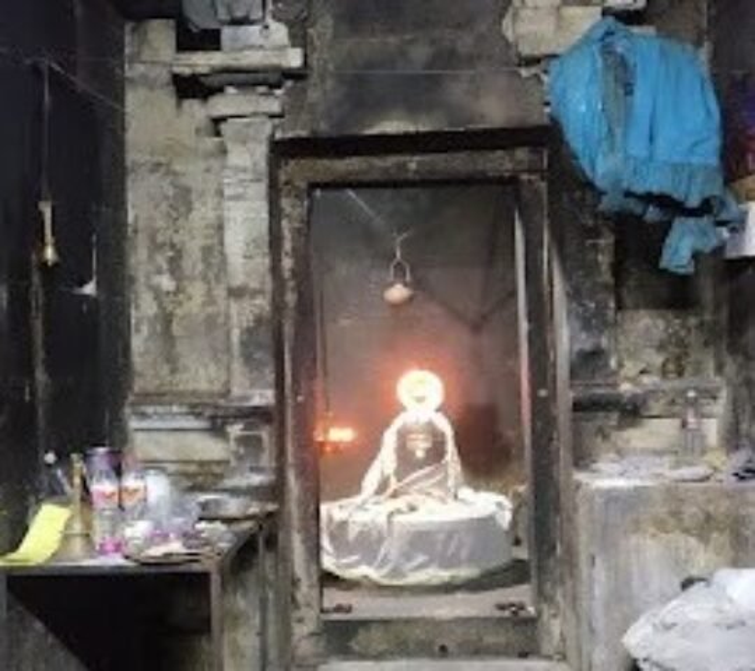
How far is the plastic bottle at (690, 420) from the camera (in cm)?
525.8
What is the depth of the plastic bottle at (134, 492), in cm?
421.1
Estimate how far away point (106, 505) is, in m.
4.07
